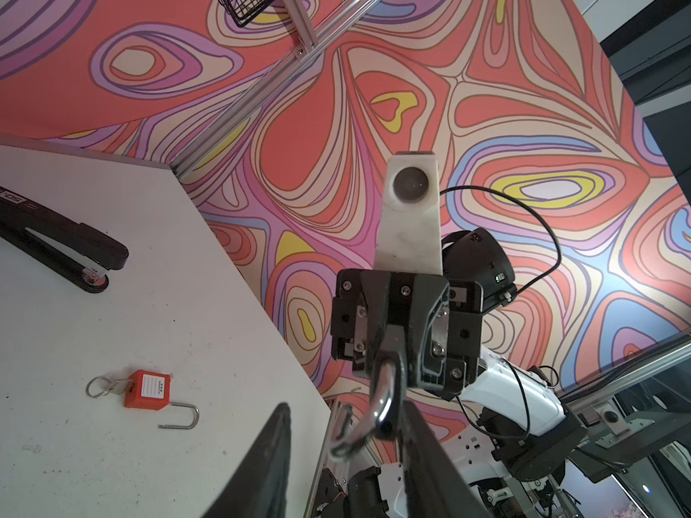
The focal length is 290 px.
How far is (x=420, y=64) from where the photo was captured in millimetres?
665

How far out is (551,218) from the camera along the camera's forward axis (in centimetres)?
67.3

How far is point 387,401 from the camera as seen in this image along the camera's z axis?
10.5 cm

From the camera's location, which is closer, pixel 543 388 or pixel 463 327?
pixel 463 327

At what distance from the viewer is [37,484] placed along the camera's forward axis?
0.27 m

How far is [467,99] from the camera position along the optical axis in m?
0.66

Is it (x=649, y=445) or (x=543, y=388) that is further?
(x=649, y=445)

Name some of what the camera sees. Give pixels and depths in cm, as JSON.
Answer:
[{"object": "shiny shackle", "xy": [381, 394], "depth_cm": 10.9}, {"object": "black stapler", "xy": [47, 238], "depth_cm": 37.7}]

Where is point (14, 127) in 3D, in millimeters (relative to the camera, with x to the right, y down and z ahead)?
(-499, -185, 432)

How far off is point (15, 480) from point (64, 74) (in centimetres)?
47.8

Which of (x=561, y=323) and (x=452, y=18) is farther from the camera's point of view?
(x=561, y=323)

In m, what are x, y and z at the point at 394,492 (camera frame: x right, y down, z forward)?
(0.076, 0.339, 0.455)

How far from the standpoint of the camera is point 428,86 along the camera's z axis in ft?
2.19

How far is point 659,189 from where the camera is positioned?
0.63 m

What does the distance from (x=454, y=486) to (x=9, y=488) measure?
0.40m

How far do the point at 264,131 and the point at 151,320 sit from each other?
1.628ft

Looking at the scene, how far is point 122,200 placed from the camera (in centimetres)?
53.3

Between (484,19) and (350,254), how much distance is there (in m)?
0.58
